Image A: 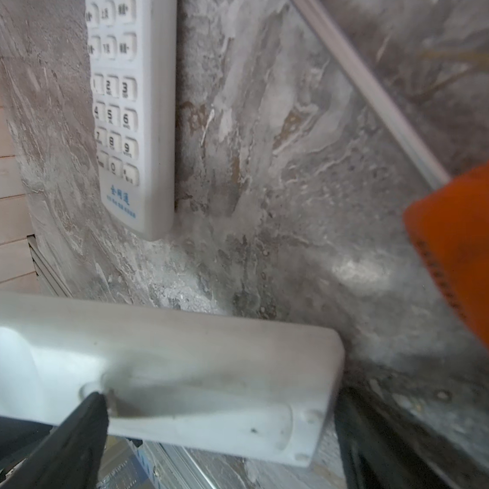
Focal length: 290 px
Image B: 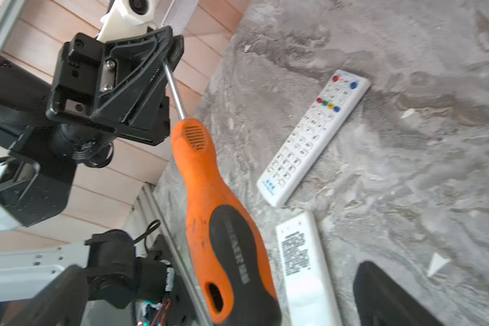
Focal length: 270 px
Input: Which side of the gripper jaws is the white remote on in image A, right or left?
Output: Left
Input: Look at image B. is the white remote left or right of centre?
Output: Right
